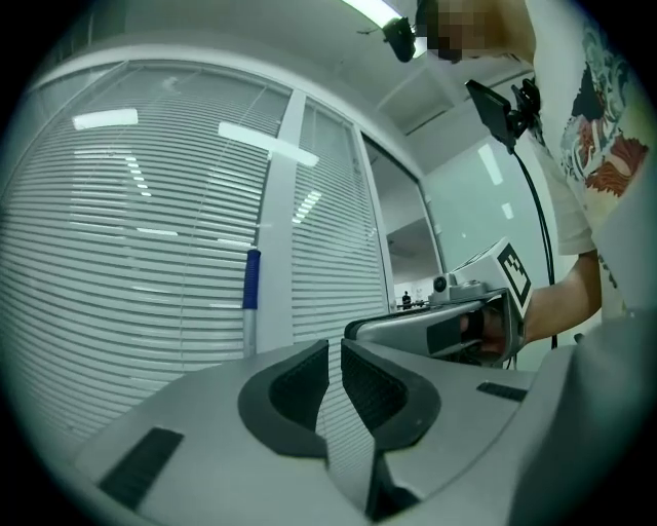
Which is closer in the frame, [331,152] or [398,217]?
[331,152]

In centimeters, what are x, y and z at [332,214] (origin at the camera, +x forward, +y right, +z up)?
(55.5, -0.2, 18.2)

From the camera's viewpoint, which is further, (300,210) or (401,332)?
(300,210)

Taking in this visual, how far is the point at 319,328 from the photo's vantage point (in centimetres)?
41.0

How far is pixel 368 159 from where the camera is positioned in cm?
84.7

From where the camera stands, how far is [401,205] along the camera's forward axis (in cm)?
213.5

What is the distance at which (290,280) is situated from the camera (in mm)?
387

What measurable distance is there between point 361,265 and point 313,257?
7.98 inches

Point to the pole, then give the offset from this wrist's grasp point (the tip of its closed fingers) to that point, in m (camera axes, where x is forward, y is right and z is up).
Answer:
(250, 299), offset (0.195, -0.183, -0.023)

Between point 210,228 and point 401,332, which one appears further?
point 210,228

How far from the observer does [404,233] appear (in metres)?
2.26

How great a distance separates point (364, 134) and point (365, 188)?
67.7 cm

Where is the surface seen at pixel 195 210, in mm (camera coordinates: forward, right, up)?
(304, -345, 135)

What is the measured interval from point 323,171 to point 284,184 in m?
0.23

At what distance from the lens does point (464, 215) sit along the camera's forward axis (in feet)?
3.58

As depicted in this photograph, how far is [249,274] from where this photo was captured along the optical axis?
1.030ft

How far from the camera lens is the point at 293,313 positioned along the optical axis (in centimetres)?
37.9

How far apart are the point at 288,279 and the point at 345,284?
196mm
